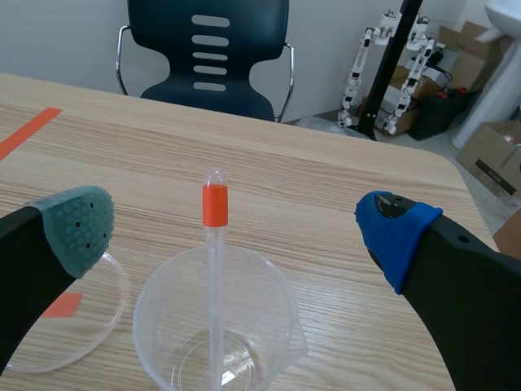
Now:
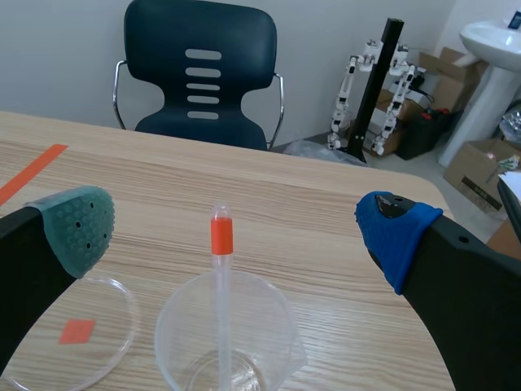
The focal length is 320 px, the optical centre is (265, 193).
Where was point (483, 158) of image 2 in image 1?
[500, 140]
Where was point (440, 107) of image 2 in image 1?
[457, 85]
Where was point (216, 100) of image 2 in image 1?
[224, 71]
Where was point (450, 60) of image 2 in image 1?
[472, 35]
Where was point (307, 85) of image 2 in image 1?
[319, 58]
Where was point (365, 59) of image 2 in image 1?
[381, 32]
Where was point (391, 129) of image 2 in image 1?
[404, 107]
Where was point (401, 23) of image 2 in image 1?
out of view
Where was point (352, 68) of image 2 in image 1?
[367, 41]
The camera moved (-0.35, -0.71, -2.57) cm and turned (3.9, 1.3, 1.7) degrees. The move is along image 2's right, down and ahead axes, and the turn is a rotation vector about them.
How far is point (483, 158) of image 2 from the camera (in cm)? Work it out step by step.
Same point in image 1: (500, 140)
Lens distortion: small
With the camera's turn undone = (500, 140) rotated by (-3.9, -1.3, -1.7) degrees = (486, 156)
Shift in x = 486 - 483 = 3 px, too small to triangulate
Depth ~ 167.2 cm
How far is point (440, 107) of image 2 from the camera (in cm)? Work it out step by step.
Same point in image 1: (457, 85)
Lens distortion: small
With the camera's turn undone = (457, 85) rotated by (-3.9, -1.3, -1.7) degrees = (441, 105)
Shift in y = 105 - 107 = -2 px, too small to triangulate
Depth ~ 203.5 cm
